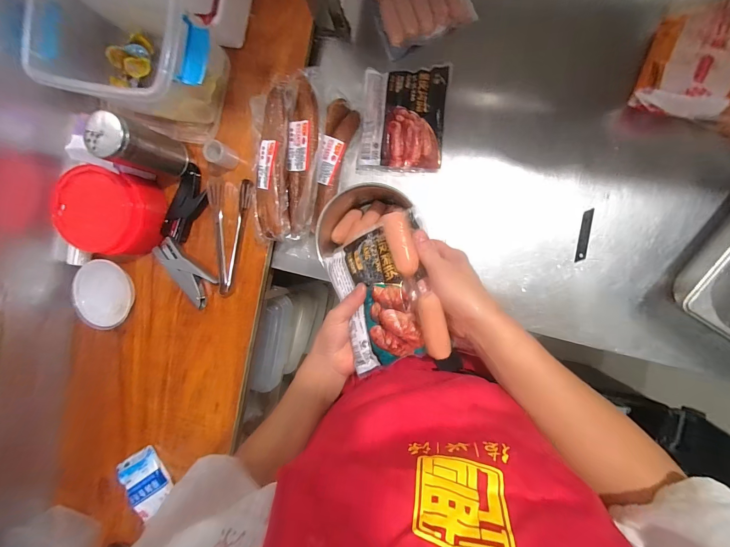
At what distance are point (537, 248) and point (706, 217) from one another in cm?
26.1

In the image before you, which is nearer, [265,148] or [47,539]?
[265,148]

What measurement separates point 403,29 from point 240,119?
13.55 inches

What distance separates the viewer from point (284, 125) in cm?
53.6

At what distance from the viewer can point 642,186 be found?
1.718 ft

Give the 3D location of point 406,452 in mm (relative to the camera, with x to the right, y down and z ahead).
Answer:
(32, 139, 241)

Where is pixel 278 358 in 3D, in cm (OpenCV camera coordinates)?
(-24.0, 23.5, 86.2)

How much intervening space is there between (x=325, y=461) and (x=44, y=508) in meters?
0.890

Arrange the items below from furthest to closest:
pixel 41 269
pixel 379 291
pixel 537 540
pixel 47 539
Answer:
pixel 47 539 > pixel 41 269 > pixel 379 291 > pixel 537 540

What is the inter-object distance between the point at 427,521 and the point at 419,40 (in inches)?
26.88

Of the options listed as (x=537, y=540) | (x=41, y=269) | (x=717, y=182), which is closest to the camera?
(x=537, y=540)

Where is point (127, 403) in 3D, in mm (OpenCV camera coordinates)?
(-527, 289, 689)

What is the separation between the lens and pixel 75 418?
699 mm

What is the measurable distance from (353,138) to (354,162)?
43 millimetres

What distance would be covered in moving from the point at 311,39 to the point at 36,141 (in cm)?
60.8

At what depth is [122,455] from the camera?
694mm

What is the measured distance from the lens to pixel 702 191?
0.515 meters

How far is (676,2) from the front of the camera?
18.69 inches

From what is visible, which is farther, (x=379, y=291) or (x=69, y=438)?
(x=69, y=438)

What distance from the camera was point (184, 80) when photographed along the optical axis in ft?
1.577

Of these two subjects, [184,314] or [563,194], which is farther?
[184,314]

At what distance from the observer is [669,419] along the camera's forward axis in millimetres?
897

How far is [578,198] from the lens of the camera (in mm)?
541
